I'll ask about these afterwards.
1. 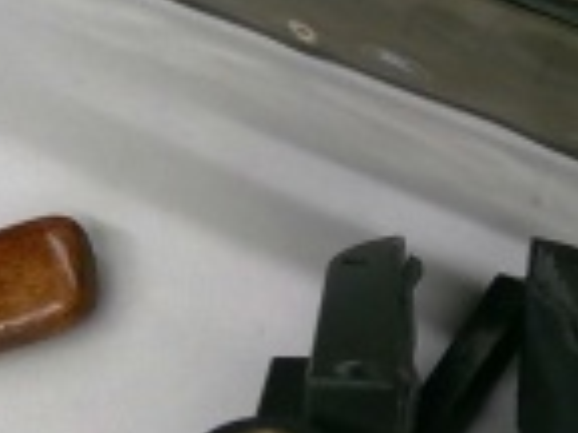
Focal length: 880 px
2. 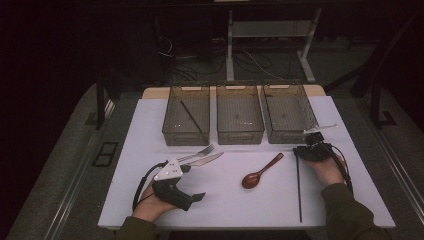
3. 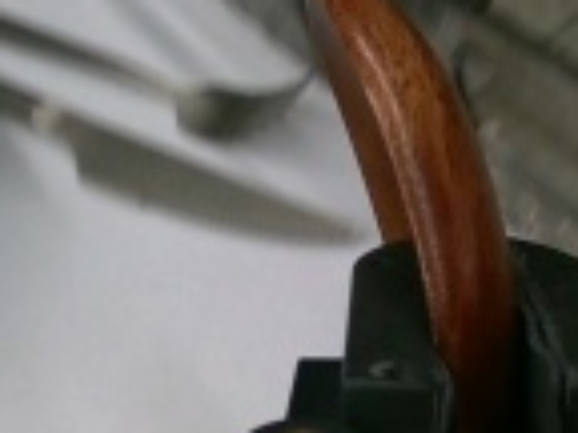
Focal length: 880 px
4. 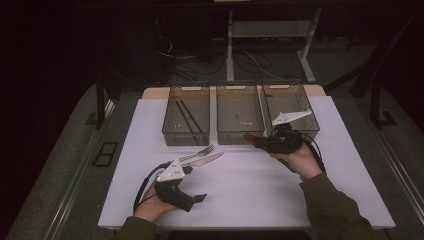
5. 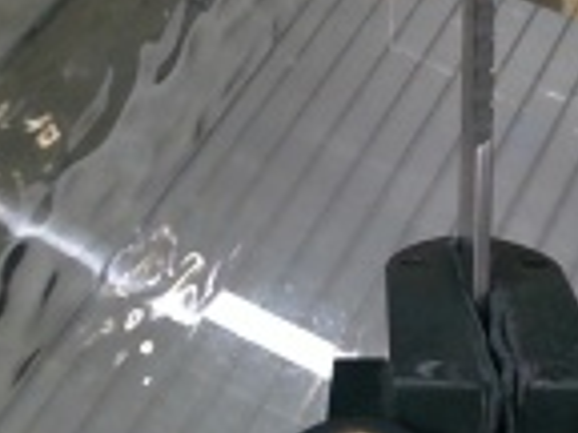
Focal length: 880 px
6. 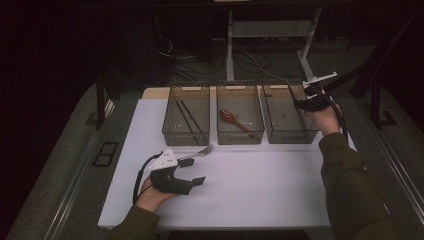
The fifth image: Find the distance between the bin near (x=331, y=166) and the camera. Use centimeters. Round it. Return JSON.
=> {"value_cm": 22}
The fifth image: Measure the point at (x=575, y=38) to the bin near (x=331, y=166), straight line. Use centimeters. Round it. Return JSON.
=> {"value_cm": 8}
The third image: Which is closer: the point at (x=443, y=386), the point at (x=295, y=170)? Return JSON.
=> {"value": "point at (x=443, y=386)"}
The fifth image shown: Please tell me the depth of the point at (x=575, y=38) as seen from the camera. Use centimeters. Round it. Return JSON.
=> {"value_cm": 24}
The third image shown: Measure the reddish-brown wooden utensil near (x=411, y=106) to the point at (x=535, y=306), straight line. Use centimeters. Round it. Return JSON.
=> {"value_cm": 2}
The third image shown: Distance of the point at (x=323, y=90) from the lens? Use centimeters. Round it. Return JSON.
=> {"value_cm": 28}
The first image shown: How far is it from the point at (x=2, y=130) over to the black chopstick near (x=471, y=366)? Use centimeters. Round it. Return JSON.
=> {"value_cm": 8}
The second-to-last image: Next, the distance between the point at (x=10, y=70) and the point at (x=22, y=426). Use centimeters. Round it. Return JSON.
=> {"value_cm": 8}
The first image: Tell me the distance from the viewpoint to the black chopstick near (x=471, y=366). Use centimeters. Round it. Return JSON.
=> {"value_cm": 10}
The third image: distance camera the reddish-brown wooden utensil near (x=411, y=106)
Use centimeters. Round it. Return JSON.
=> {"value_cm": 8}
